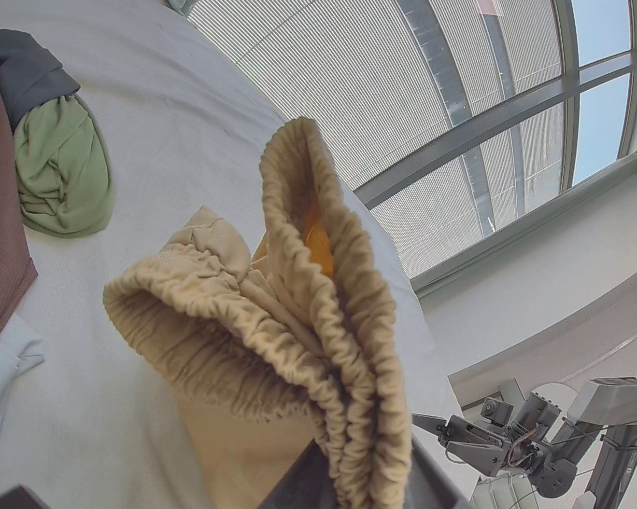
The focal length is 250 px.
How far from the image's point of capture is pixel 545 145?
128.9 cm

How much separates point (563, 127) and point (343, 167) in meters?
1.65

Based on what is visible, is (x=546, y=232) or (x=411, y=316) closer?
(x=411, y=316)

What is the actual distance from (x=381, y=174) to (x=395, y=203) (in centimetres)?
19.9

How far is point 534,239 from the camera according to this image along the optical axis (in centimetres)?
162.9

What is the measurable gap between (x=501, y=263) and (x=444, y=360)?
3.120ft

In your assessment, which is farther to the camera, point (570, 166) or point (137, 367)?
point (570, 166)

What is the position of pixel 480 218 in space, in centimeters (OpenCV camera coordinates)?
(123.1, -31.5, 168.4)

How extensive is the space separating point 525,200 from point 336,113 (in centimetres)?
164.1

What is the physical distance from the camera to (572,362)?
4.733ft

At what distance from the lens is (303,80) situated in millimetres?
1032

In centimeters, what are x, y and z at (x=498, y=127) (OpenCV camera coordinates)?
(98.1, -76.6, 113.4)

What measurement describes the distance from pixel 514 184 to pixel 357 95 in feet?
4.37

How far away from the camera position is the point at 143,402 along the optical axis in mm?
150

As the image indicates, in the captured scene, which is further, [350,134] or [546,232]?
[546,232]

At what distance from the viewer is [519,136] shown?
123.5 cm

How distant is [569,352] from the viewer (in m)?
1.50

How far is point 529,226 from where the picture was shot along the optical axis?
157.9 centimetres

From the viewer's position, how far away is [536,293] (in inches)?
58.15

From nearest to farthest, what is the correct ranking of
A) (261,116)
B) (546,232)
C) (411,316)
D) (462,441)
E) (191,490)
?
(191,490)
(462,441)
(261,116)
(411,316)
(546,232)

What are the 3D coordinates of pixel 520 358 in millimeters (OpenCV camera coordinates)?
(1860, 924, 1711)

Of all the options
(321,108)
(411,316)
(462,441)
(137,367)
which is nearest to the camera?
(137,367)

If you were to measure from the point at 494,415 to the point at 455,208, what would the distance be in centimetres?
164.3
